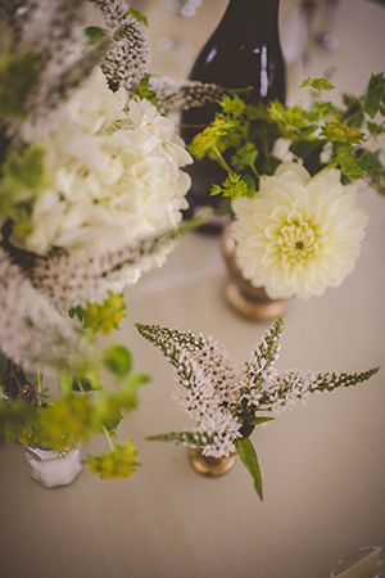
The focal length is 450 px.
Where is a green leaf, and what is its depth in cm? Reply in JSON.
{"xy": [250, 463], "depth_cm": 30.8}
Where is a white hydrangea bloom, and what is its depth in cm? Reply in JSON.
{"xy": [107, 172], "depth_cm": 25.7}
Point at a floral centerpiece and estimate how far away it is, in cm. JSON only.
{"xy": [234, 391], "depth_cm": 32.7}
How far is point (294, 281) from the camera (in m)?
0.41
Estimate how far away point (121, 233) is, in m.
0.26
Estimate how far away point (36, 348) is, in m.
0.24
